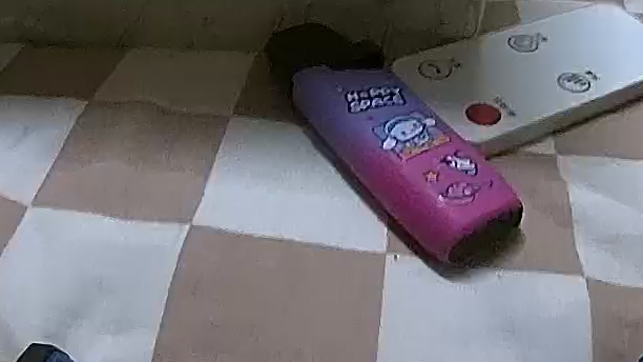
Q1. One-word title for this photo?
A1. Checkerboard

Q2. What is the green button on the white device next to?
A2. The solid-coloured button is red, not green.

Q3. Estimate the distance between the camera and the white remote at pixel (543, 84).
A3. 16.1 cm

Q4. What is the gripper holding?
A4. The gripper doesn't appear to be holding anything.

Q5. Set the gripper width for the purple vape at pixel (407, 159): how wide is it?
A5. 2.3 cm

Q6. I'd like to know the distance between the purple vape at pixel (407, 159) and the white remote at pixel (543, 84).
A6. 5.2 cm

